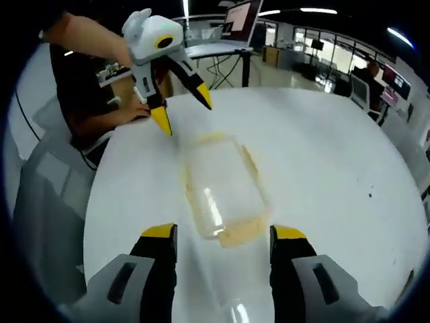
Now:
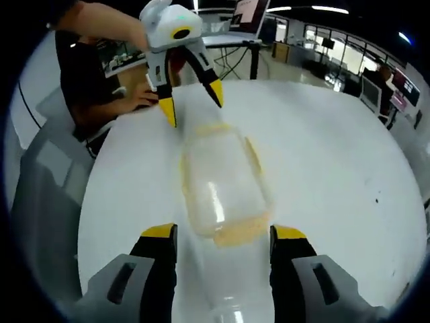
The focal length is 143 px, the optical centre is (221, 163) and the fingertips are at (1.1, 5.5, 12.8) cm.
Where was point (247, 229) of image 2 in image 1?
[248, 230]
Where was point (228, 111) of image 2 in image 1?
[222, 119]
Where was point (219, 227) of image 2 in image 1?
[222, 228]
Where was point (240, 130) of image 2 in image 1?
[237, 139]
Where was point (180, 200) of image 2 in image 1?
[182, 204]
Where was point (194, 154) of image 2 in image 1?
[193, 160]
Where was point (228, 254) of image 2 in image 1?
[231, 254]
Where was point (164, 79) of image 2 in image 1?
[152, 89]
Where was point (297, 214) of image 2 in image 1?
[294, 214]
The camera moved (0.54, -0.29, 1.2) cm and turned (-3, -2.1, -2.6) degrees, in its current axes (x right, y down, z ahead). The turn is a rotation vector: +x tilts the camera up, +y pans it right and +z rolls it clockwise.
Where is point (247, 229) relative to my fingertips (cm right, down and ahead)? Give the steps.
In image 1: (248, 230)
Lens distortion: small
Corrected for the turn = (248, 230) rotated by (3, 2.1, 2.6) degrees = (250, 223)
Shift in y = 223 - 229 = -6 px, too small to triangulate
Depth: about 15.6 cm
Right of the camera: about 3.1 cm
Down from the camera: about 8.0 cm
From the fingertips = (right, down, depth) - fingertips = (3.1, 8.0, 15.6) - (1.1, 5.5, 12.8) = (2.0, 2.5, 2.8) cm
Is that point where the fingertips would close? no
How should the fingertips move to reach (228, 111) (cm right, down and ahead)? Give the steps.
In image 1: (222, 119)
Lens distortion: small
Corrected for the turn = (222, 119) rotated by (3, 2.1, 2.6) degrees = (230, 111)
Shift in x = 230 - 228 = 2 px, too small to triangulate
Depth: about 30.5 cm
Right of the camera: about 1.7 cm
Down from the camera: about -11.7 cm
From the fingertips = (right, down, depth) - fingertips = (1.7, -11.7, 30.5) - (1.1, 5.5, 12.8) = (0.6, -17.2, 17.7) cm
Is that point where the fingertips would close? no
